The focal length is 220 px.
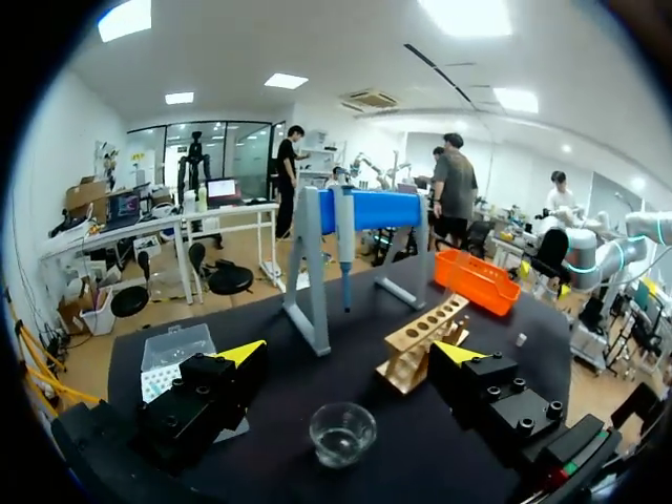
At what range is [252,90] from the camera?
2979 mm

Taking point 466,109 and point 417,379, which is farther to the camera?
point 466,109

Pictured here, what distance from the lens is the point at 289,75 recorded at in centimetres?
242.4

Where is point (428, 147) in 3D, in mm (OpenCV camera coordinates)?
(2247, -3161, 5240)

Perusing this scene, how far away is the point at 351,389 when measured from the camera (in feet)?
1.02

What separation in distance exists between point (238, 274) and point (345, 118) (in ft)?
16.17

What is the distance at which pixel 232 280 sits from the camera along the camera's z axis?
50.96 inches

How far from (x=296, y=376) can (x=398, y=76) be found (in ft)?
11.67

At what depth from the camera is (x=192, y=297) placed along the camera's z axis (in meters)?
1.62

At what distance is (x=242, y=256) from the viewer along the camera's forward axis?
2.53 m

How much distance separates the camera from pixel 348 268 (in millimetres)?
350

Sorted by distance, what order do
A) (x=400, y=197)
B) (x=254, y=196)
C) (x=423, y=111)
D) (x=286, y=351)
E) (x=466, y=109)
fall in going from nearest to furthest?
(x=286, y=351), (x=400, y=197), (x=466, y=109), (x=423, y=111), (x=254, y=196)

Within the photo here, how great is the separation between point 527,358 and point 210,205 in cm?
209.5

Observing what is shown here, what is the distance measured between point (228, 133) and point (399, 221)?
5854mm

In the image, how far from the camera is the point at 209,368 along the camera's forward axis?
0.07 meters

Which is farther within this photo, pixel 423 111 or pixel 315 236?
pixel 423 111

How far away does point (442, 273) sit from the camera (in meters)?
0.66

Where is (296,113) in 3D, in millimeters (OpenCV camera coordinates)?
(-1090, -3231, 3970)

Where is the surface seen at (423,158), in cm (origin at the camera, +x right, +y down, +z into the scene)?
(212.8, -290.7, 544.8)

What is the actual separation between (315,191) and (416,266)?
1.859ft

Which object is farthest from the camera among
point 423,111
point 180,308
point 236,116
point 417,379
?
point 236,116

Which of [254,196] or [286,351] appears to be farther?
[254,196]

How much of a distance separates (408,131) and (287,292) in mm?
6693
